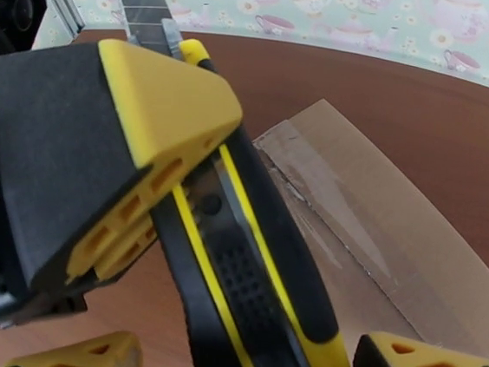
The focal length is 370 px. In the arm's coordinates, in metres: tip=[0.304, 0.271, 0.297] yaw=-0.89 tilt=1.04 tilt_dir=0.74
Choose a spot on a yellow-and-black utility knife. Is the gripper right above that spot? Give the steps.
Yellow-and-black utility knife: at (251, 279)
Where the gripper would land: (264, 344)
Gap right in the image ≈ -0.002 m
Gap up in the image ≈ 0.015 m
Image right, in the arm's axes = (cos(yaw), sin(yaw)) = (cos(-0.89), sin(-0.89)) = (0.629, -0.777)
Image up, in the arm's axes = (-sin(yaw), cos(yaw)) = (0.777, 0.629)
Move = gap right * image right + gap up * image up = -0.002 * (0.629, -0.777) + 0.015 * (0.777, 0.629) = (0.010, 0.011) m
New position = tip + move = (0.304, 0.271) + (0.010, 0.011) = (0.314, 0.282) m
Distance to move = sqrt(0.010^2 + 0.011^2) = 0.015 m
Lined up (within 0.02 m)? 0.015 < 0.02, so yes
